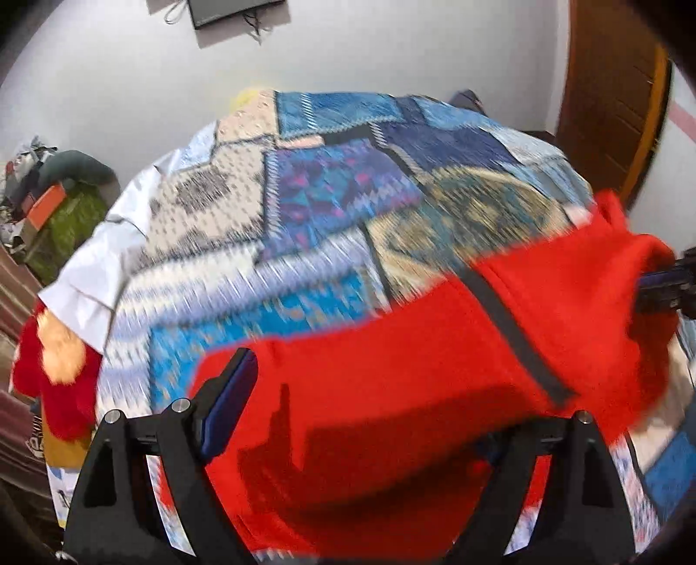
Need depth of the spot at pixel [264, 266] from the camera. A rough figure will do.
28 centimeters
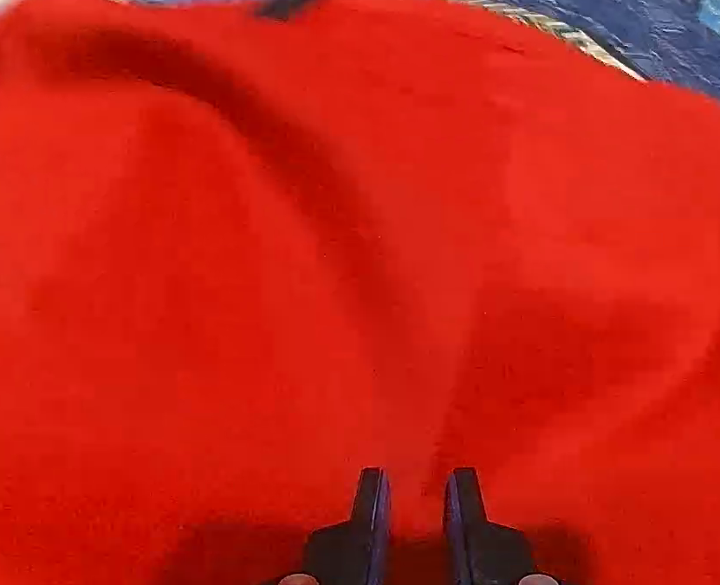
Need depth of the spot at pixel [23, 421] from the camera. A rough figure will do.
11 centimeters
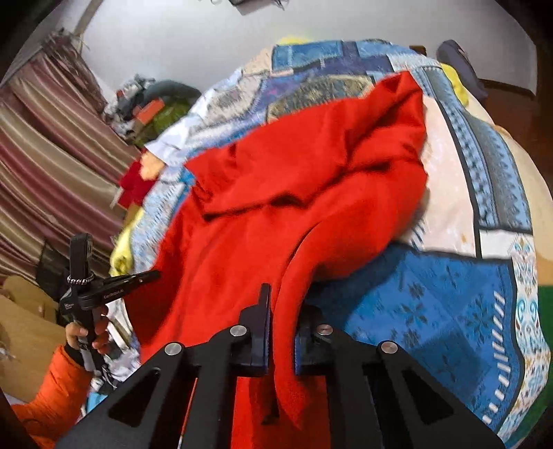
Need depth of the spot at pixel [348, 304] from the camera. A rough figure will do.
15 centimeters
